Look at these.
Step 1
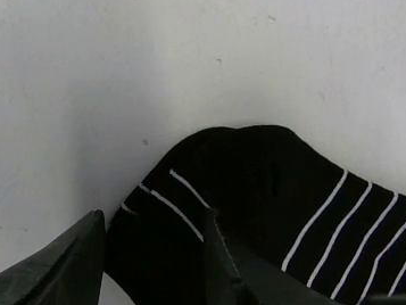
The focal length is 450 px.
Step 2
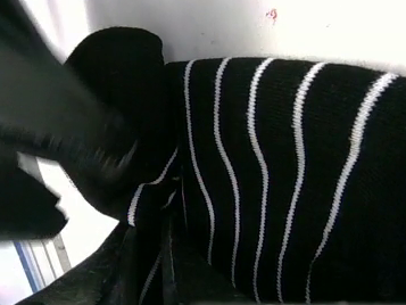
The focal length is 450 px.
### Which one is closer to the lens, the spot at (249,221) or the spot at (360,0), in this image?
The spot at (360,0).

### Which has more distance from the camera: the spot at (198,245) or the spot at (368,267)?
The spot at (198,245).

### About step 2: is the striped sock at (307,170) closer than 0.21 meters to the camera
Yes.

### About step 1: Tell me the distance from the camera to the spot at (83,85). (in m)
Around 0.137 meters.

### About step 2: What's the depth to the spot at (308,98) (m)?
Around 0.086 meters.

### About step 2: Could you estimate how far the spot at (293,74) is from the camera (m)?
Around 0.088 meters.

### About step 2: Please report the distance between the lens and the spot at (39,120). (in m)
Around 0.082 meters.

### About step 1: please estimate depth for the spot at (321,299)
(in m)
Around 0.080 meters.

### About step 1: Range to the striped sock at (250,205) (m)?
Around 0.153 meters.

